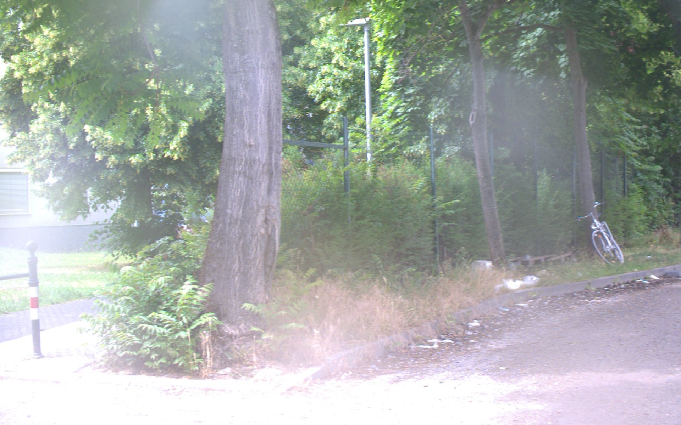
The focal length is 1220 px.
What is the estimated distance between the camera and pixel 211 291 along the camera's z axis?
378 inches

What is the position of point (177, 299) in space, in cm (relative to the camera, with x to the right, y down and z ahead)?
(-128, 73, 967)

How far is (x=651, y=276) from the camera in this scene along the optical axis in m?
17.4

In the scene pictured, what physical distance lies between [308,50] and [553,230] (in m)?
14.3

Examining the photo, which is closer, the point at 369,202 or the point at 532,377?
the point at 532,377

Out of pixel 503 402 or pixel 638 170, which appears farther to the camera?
pixel 638 170

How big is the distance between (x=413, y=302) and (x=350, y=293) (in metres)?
1.27

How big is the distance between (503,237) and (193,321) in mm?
6959

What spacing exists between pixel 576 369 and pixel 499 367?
63 cm

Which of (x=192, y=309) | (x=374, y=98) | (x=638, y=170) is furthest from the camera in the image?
(x=638, y=170)

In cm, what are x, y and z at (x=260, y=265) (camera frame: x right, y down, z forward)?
(-61, 45, 962)

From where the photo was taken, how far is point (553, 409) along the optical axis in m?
8.19

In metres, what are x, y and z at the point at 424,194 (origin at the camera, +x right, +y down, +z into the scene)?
(1.04, -0.17, 14.72)

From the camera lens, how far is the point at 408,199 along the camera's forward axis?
14.2m

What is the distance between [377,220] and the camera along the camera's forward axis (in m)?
13.0

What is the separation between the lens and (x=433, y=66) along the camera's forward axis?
67.3ft

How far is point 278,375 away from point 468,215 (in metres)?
7.59

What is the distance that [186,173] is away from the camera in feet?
81.7

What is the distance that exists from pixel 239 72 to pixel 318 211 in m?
2.79

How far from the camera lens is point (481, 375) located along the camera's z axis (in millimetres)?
9644

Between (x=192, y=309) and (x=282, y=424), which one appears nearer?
(x=282, y=424)

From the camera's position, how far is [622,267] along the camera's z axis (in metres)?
17.5

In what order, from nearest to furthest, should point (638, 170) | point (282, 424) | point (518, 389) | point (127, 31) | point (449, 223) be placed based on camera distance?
point (282, 424), point (518, 389), point (127, 31), point (449, 223), point (638, 170)
